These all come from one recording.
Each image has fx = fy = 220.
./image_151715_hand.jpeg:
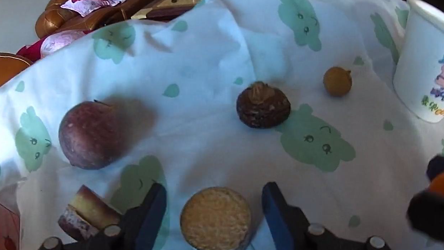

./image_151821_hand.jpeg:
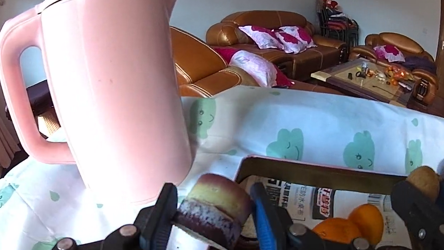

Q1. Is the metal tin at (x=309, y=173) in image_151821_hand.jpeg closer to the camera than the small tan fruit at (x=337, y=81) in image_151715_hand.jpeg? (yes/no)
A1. no

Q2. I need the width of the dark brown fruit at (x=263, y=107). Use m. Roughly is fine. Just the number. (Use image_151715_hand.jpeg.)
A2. 0.04

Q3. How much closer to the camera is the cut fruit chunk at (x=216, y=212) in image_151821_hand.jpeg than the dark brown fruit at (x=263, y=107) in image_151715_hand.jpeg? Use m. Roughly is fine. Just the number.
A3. 0.06

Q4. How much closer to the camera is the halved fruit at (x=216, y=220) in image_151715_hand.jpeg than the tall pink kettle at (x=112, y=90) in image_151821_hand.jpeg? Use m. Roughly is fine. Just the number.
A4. 0.06

